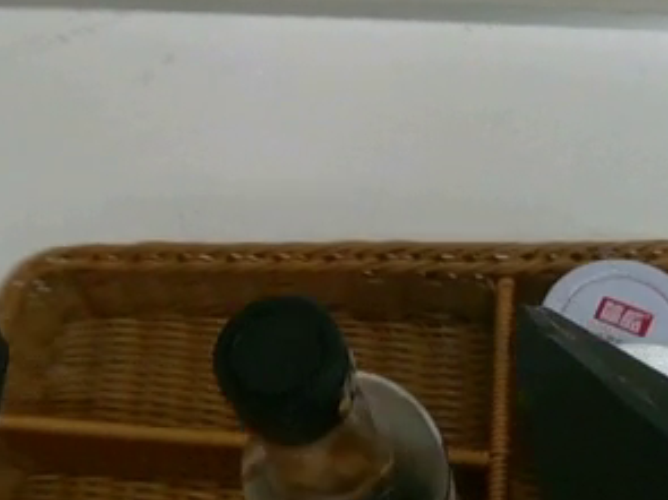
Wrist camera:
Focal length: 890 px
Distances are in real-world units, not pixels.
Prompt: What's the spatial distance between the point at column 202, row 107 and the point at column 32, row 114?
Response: ~13.4cm

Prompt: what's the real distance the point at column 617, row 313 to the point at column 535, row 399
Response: ~23.6cm

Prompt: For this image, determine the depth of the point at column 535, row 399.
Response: ~13.8cm

